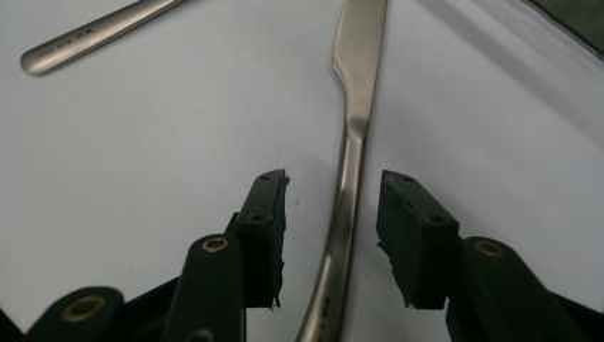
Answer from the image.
How far away does the knife at 348,164 sit from the point where this was shot?
Answer: ~137 millimetres.
Find the depth of pixel 49,118.
Answer: ~149 millimetres.
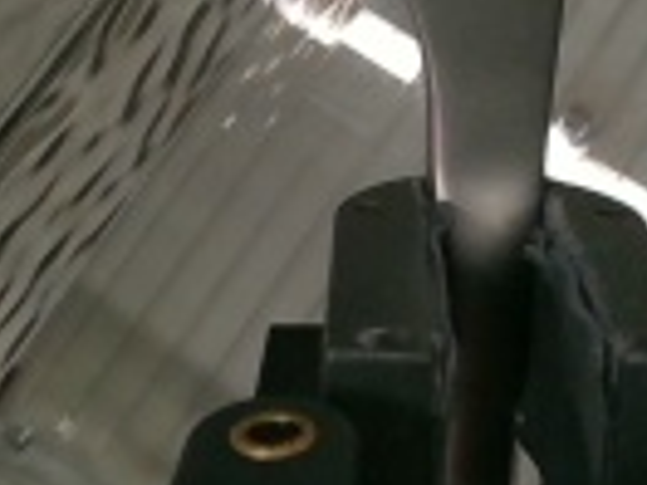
How far away does pixel 188,237 sit from the point where this was shot?
Answer: ~242 millimetres.
Find the depth of pixel 247,105.
Answer: ~244 millimetres.
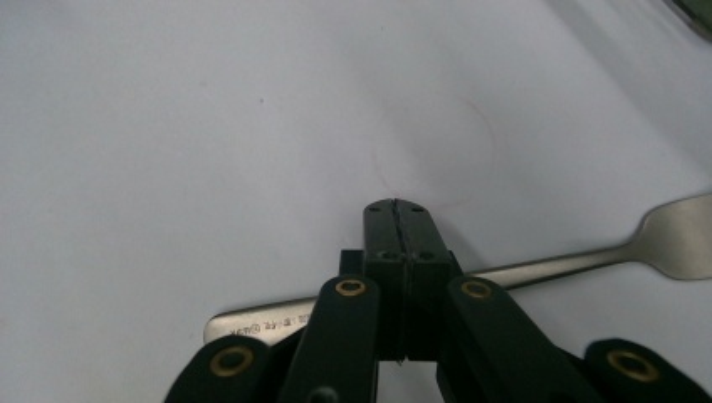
How far away does pixel 402,219 sit from the point where this was shot?
Answer: ~87 millimetres.
Find the depth of the fork at 546,267.
Answer: ~107 millimetres.
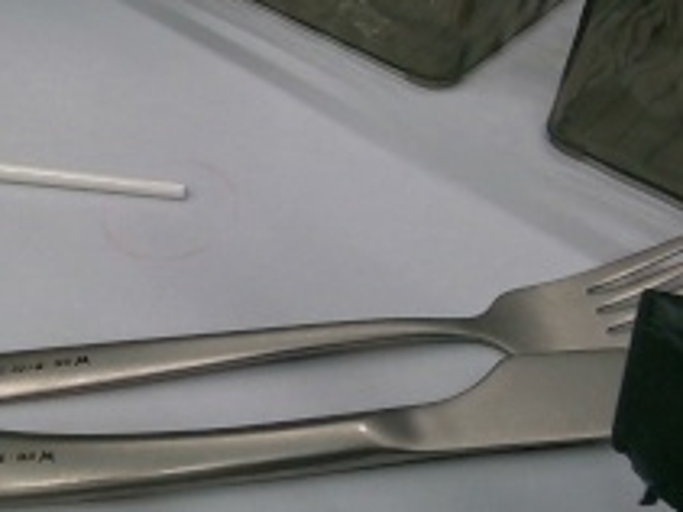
How far away does the steel knife at 292,442 sit from the point where this was shot?
Answer: ~150 millimetres.
Find the depth of the steel fork at 373,338.
Answer: ~169 millimetres.
